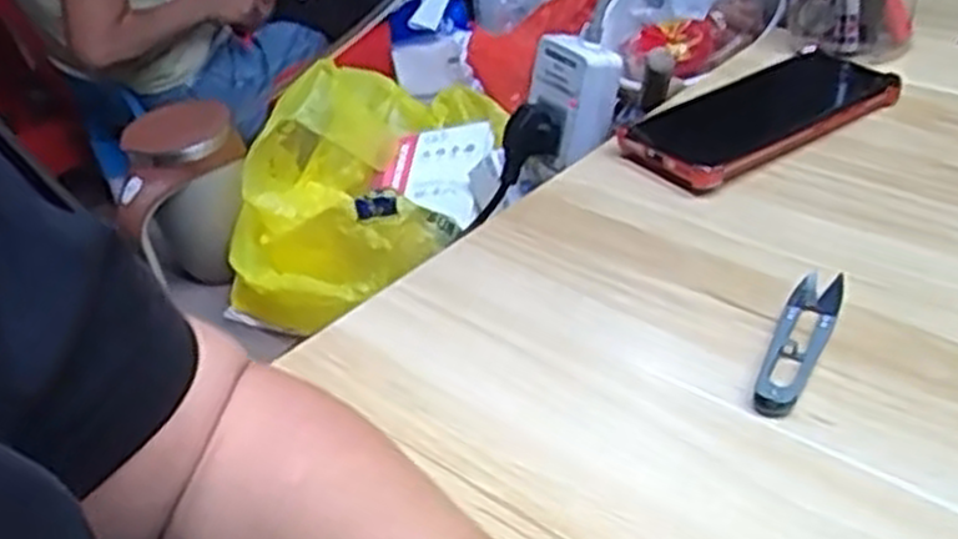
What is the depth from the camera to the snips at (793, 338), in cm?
42.5
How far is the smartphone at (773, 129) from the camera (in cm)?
57.8
